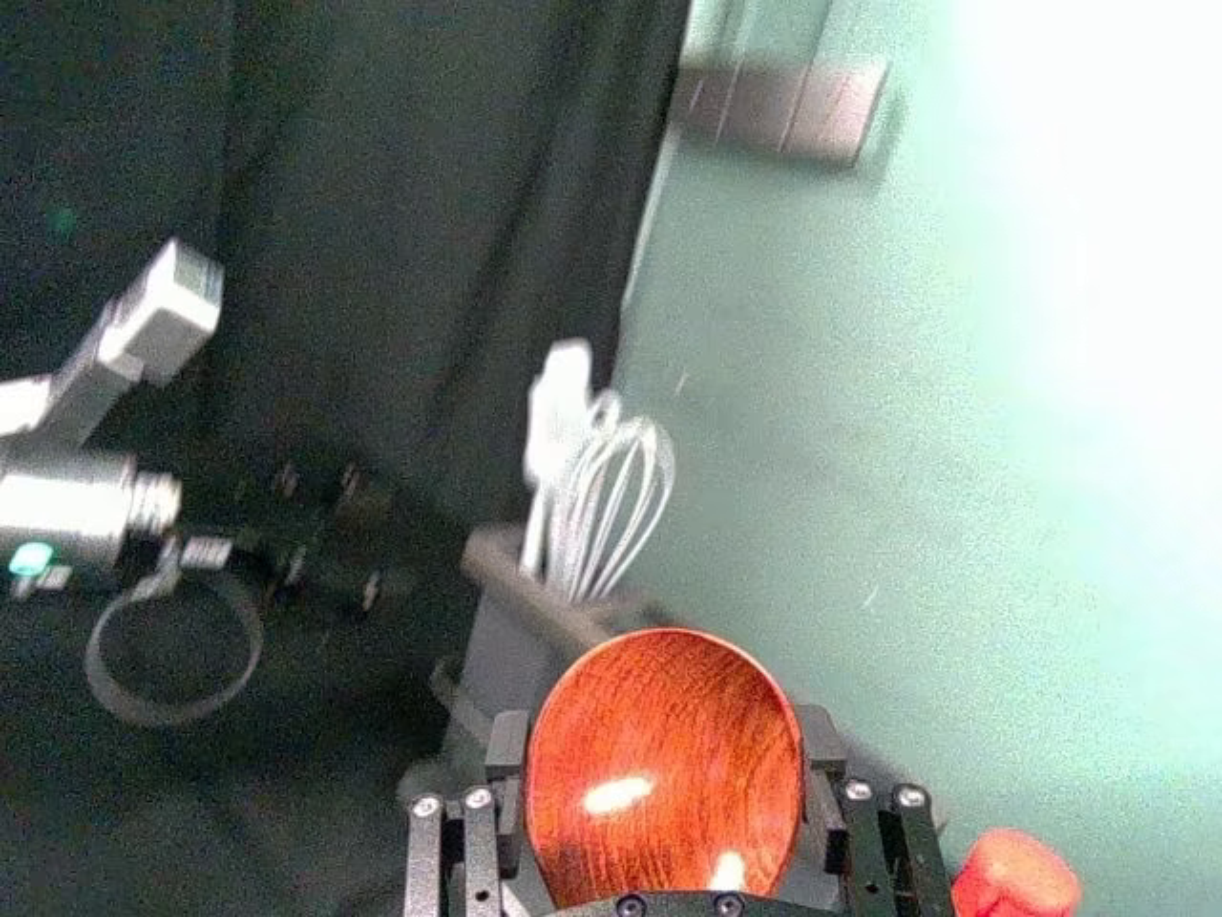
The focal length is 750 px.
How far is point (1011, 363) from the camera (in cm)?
71.8
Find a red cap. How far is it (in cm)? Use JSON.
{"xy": [1012, 877], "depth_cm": 22.5}
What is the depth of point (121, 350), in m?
0.309
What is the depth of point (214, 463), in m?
0.774
